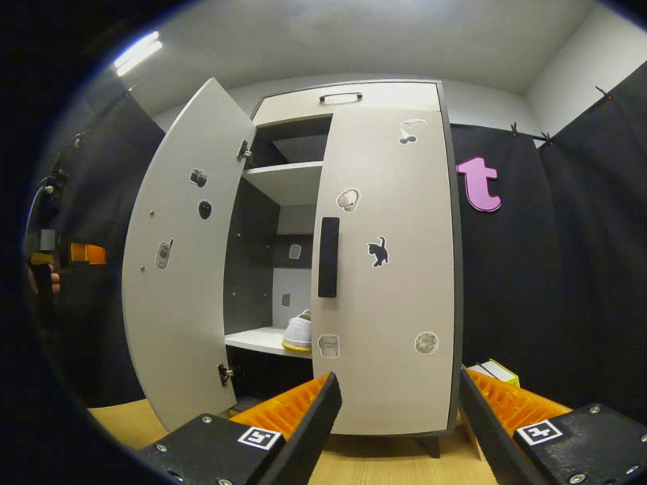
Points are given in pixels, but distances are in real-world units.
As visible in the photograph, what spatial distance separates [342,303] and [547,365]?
862mm

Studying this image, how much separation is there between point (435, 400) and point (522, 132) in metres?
1.333

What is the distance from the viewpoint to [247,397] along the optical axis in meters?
0.507

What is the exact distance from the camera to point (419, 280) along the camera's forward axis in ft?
1.286

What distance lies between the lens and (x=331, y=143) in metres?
0.510

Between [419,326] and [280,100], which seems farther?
[280,100]

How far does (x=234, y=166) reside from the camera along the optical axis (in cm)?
55.6

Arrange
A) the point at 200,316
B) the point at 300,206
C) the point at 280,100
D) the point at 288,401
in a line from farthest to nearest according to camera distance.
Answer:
the point at 300,206, the point at 280,100, the point at 200,316, the point at 288,401

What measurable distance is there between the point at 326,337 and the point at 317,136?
1.925 feet

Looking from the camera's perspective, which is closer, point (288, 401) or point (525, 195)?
point (288, 401)

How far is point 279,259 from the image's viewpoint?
0.805 m

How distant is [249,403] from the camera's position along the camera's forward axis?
18.77 inches

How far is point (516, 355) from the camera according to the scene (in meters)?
0.610

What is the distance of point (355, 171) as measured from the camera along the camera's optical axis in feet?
1.551

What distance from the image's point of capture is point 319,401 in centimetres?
10.9

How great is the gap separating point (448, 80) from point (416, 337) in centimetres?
231.8

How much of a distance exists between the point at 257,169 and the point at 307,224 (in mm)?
276

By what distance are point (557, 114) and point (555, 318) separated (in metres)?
1.626

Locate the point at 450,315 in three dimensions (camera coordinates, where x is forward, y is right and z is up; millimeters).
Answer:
(365, 207, -139)

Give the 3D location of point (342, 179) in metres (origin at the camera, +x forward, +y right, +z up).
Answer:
(0.475, 0.033, 0.138)

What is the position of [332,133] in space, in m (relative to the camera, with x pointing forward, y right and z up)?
(0.519, 0.006, 0.274)

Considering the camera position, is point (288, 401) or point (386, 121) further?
point (386, 121)

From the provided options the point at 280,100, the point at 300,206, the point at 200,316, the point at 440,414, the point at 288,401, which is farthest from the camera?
the point at 300,206
